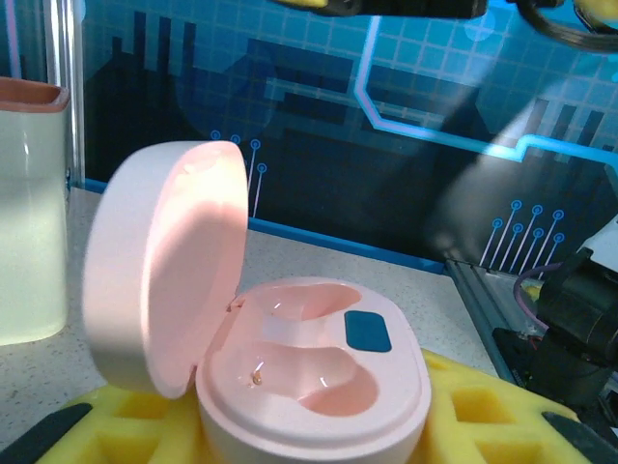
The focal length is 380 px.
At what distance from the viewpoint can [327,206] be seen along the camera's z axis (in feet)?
2.260

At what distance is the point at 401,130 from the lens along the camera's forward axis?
62.5 cm

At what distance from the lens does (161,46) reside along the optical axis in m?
0.625

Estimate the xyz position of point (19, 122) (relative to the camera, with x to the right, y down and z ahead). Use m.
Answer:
(-0.195, -0.073, 0.250)

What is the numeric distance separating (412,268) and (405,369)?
0.647 m

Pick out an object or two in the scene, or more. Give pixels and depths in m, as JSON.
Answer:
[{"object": "pink case", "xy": [290, 358], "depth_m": 0.063}]

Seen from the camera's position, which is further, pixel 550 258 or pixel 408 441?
pixel 550 258

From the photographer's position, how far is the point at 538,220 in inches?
25.45

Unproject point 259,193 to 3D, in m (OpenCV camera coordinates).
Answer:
(-0.092, -0.070, 0.697)

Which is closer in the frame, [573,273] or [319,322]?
[319,322]

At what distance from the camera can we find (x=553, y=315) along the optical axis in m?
0.351

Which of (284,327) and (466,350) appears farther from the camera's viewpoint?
(466,350)

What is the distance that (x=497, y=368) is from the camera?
0.421 metres

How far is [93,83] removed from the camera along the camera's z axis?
2.170ft

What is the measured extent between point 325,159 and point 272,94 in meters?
0.140

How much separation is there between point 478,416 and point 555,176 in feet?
2.228

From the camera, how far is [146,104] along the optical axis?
0.664 meters

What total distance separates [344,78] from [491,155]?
0.274m
